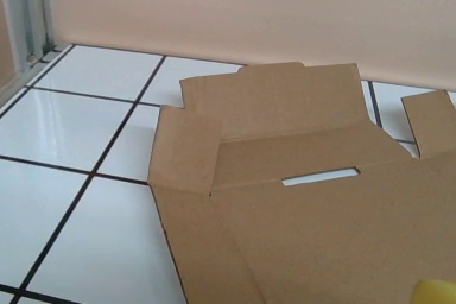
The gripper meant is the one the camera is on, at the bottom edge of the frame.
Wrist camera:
Would you say the cardboard at (302,273) is less than 0.078 m from the gripper's fingertips?
nope
